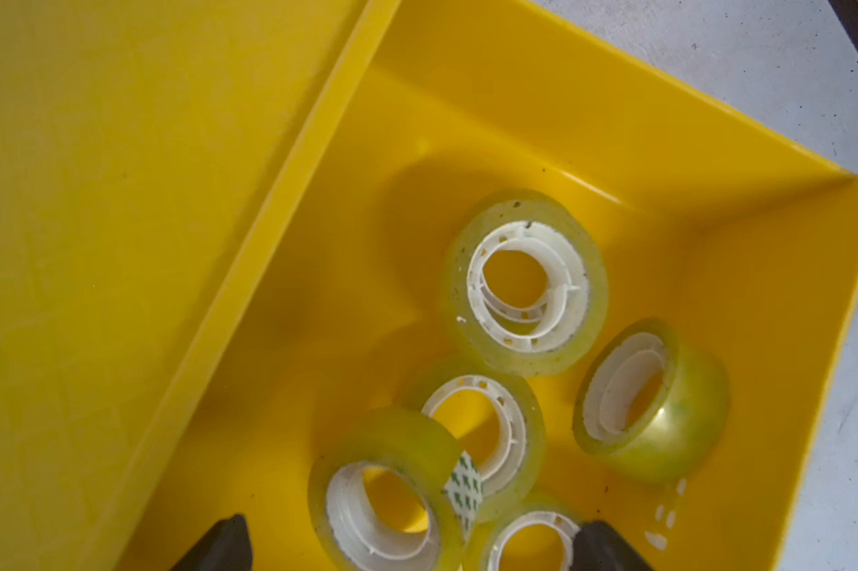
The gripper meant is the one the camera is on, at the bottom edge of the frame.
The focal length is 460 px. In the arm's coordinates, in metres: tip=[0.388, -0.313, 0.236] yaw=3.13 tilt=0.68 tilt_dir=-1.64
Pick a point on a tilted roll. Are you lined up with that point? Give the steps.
Tilted roll: pixel (386, 506)
Going straight down, the gripper lands at: (413, 514)
Gap right in the image ~ -0.008 m
Gap up in the image ~ -0.005 m
Image right, in the arm's axes = (cos(yaw), sin(yaw)) = (cos(3.13), sin(3.13)) = (-1.000, 0.012)
Image up, in the arm's axes = (-sin(yaw), cos(yaw)) = (-0.012, -1.000)
Move = gap right * image right + gap up * image up = -0.008 * (-1.000, 0.012) + (-0.005) * (-0.012, -1.000) = (0.008, 0.005) m
New position = tip + move = (0.388, -0.313) + (0.008, 0.005) = (0.396, -0.308) m
Length of the move = sqrt(0.008**2 + 0.005**2) = 0.009 m
Lined up (within 0.02 m)? 0.009 < 0.02, so yes
